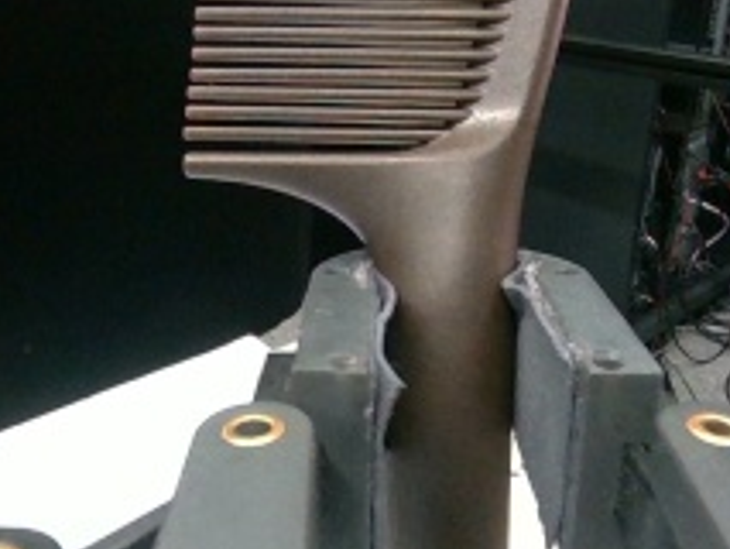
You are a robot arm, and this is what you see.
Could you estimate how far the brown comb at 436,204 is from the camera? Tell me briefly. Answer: Along the camera's viewing axis, the brown comb at 436,204 is 9.5 centimeters out.
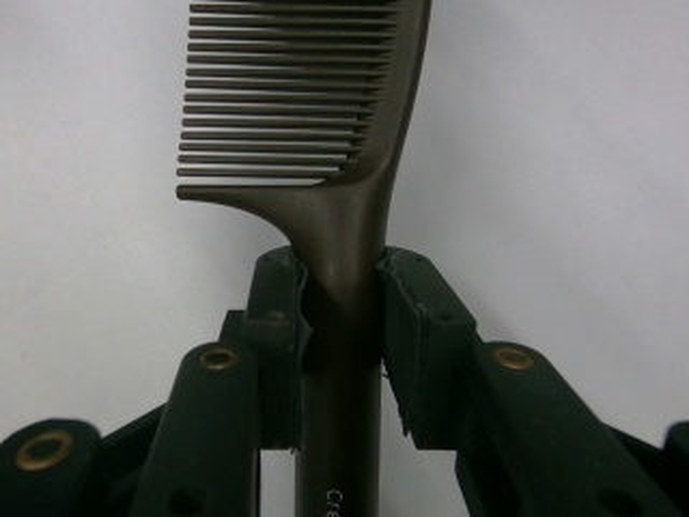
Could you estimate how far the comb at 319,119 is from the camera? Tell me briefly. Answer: Along the camera's viewing axis, the comb at 319,119 is 9.1 centimeters out.
